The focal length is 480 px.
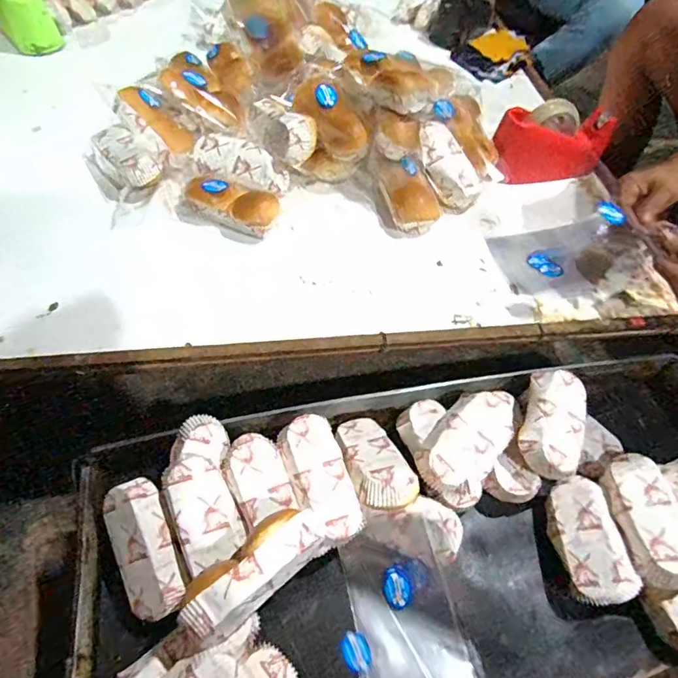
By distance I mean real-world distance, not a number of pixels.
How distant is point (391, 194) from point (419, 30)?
0.725m

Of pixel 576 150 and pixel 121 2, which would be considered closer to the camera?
pixel 576 150

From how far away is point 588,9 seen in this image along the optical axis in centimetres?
107.0

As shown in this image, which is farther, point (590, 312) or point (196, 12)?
point (196, 12)

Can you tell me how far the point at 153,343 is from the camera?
1.924 ft

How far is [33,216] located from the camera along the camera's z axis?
2.297 feet

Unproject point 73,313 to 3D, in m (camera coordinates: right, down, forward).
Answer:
(-0.329, -0.031, 0.600)

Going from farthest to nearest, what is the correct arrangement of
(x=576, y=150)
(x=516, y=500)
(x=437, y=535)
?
(x=576, y=150)
(x=516, y=500)
(x=437, y=535)

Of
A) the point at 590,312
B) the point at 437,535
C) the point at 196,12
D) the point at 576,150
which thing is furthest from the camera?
the point at 196,12

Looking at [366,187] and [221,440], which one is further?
[366,187]

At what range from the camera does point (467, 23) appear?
1.077 meters

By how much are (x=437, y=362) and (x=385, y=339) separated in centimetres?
33.4

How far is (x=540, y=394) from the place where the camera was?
602mm

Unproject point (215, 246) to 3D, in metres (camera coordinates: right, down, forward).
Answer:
(-0.177, -0.132, 0.693)

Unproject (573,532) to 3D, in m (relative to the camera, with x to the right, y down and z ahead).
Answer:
(0.273, 0.226, 0.566)

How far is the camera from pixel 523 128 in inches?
31.04

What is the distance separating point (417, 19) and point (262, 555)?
1.250 m

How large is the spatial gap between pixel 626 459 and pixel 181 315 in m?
0.580

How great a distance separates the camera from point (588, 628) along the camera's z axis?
546 millimetres

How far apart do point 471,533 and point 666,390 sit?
0.359 meters

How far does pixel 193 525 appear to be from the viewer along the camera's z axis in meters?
0.494

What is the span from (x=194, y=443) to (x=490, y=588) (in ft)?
1.275

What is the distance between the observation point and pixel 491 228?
765 millimetres
